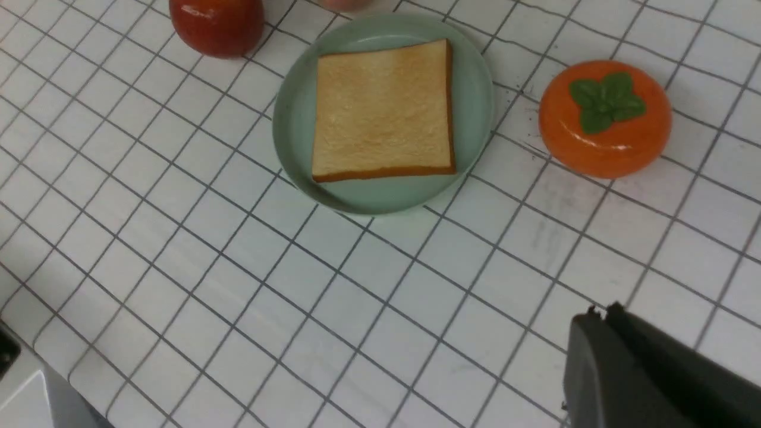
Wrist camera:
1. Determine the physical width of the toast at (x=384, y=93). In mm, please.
About 113 millimeters.
